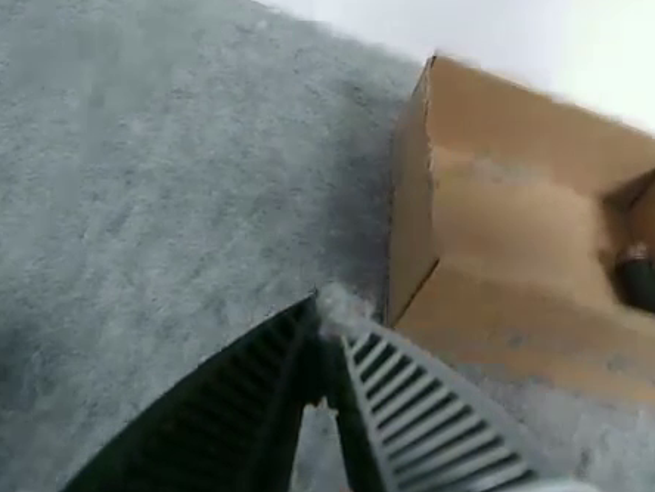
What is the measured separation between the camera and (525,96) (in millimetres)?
346

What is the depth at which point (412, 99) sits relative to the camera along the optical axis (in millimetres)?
344

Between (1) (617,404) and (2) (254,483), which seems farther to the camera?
(1) (617,404)

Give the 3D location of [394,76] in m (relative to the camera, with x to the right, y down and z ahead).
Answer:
(0.042, -0.107, 0.413)

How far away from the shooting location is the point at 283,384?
106 millimetres

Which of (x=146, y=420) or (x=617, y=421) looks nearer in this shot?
(x=146, y=420)

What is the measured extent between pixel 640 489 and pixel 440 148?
0.641ft

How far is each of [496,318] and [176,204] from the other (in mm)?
139

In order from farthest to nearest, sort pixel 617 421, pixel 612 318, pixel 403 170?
pixel 403 170, pixel 617 421, pixel 612 318

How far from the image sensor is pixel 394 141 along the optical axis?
35.8cm

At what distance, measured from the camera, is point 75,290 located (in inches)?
9.52

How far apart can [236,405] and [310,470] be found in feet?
0.429

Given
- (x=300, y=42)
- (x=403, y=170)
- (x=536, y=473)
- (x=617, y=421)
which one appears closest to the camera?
(x=536, y=473)

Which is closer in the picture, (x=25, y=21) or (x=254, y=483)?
(x=254, y=483)

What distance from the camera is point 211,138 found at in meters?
0.320

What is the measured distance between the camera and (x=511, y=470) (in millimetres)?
82

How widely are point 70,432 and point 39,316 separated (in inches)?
1.72

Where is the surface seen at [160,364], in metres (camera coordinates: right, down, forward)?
(-0.056, 0.040, 0.231)

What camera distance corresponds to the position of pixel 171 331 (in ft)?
0.792

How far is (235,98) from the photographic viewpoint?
34.8 centimetres

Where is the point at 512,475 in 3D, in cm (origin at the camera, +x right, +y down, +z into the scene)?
(2.2, 2.8, 8.1)

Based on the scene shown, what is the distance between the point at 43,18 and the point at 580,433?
322mm

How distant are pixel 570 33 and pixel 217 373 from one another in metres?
0.378
